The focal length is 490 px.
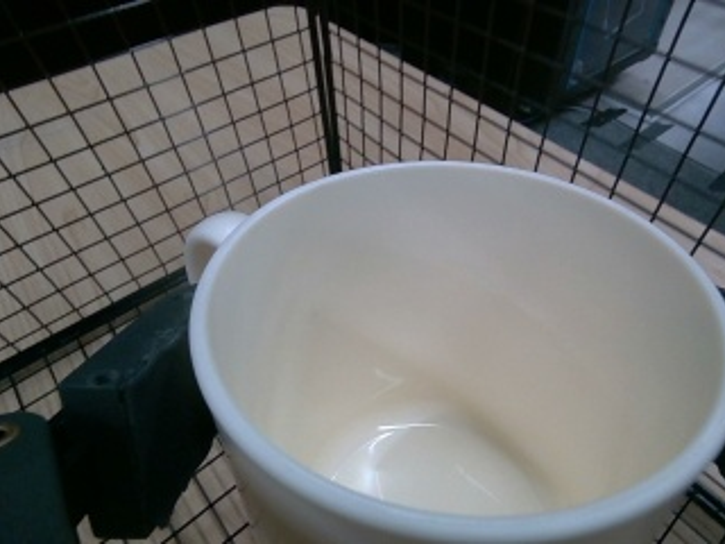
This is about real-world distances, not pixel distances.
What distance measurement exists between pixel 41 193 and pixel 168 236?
10.0 cm

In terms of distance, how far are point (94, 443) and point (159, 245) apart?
0.21m

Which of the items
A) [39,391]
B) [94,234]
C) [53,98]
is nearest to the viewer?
[39,391]

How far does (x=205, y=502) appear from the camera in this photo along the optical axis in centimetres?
17.3

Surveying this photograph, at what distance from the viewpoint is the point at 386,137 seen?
1.033ft

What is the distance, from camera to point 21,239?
10.56 inches

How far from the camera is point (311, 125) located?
1.065 feet

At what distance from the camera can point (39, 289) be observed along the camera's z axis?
9.53 inches

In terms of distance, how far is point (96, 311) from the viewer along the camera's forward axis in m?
0.22

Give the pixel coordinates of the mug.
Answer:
(467, 329)

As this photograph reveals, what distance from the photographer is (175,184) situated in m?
0.29

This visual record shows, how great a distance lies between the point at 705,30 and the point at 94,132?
6.747 ft

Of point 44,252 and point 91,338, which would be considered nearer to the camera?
point 91,338

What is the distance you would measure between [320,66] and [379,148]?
0.10 meters

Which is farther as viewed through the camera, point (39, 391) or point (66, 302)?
point (66, 302)

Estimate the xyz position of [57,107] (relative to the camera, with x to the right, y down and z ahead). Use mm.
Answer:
(-207, -113, 353)

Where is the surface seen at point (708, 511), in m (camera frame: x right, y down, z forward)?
(0.116, 0.081, 0.156)

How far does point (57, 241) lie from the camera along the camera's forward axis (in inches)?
10.36
